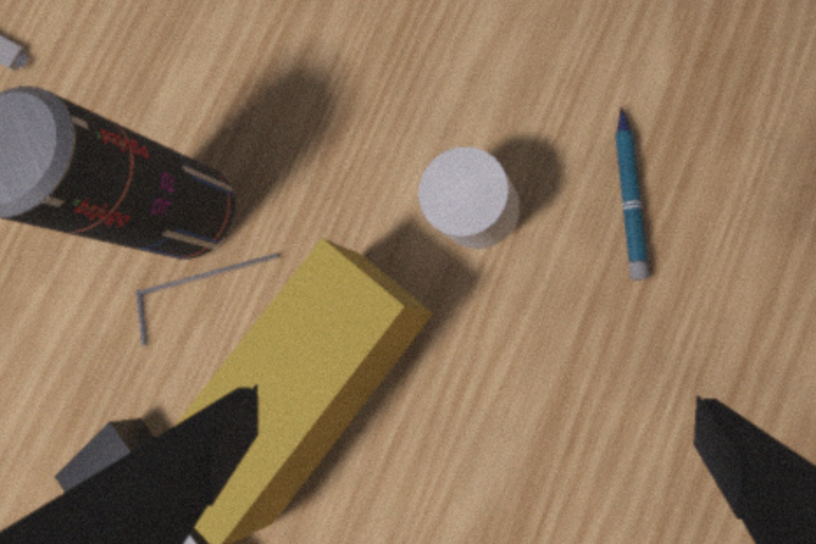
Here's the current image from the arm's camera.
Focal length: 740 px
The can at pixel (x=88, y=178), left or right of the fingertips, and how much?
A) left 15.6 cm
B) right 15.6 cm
A)
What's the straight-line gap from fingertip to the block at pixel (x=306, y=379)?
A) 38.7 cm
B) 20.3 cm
B)
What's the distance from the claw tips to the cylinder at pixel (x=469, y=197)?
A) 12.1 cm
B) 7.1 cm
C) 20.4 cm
C)
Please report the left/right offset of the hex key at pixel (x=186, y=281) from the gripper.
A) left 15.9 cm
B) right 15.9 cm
A)
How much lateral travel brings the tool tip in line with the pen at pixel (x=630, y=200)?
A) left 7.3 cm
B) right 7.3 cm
B)
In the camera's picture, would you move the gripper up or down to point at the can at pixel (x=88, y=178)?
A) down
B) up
B)
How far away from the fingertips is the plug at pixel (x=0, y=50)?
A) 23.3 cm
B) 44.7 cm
B)
